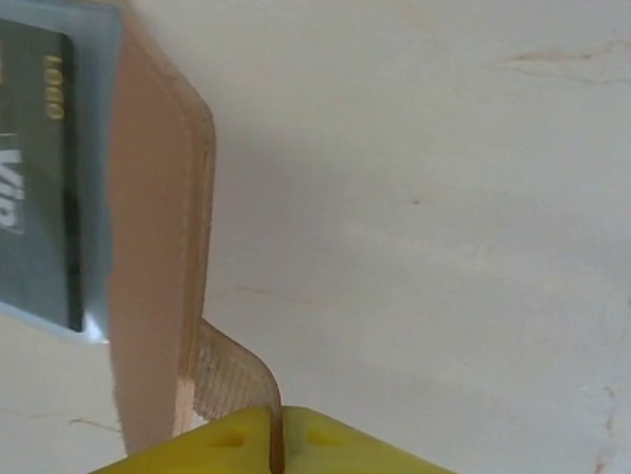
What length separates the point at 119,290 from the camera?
0.167 meters

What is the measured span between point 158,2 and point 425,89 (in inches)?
2.55

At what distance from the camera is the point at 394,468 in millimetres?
72

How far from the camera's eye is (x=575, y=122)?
12.0 centimetres

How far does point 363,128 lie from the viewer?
13.3 cm

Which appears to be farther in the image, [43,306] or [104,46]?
[43,306]

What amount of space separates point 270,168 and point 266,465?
0.279ft

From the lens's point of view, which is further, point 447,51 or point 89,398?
point 89,398

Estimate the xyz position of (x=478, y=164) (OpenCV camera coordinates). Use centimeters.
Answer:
(3.5, -1.6, 12.9)

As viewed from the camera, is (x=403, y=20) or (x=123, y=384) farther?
(x=123, y=384)

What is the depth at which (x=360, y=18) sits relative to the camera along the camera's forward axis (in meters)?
0.123

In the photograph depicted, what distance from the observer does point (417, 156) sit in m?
0.132

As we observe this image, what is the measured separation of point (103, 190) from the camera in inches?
6.05

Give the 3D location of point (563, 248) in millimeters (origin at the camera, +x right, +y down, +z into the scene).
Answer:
(54, 3, 132)

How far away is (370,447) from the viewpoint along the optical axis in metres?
0.077

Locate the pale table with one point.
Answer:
(465, 170)

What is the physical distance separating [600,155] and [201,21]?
9.1 cm

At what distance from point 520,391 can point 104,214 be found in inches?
4.66
